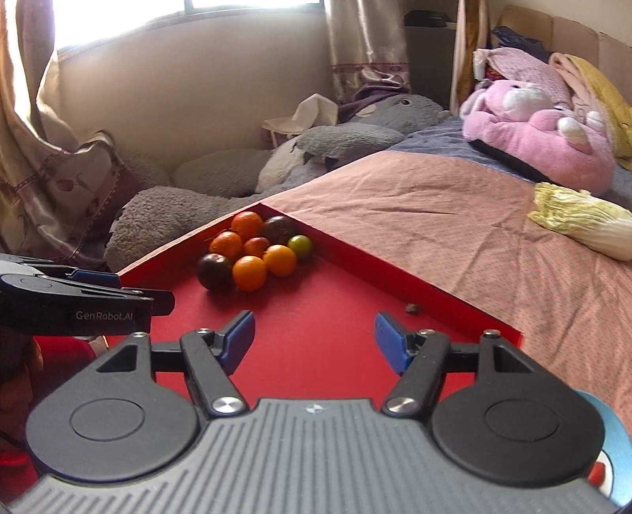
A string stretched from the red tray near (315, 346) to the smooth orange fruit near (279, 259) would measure 9.7 cm.
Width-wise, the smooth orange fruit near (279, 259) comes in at 3.5 cm.
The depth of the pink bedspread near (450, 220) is 36.5 cm.
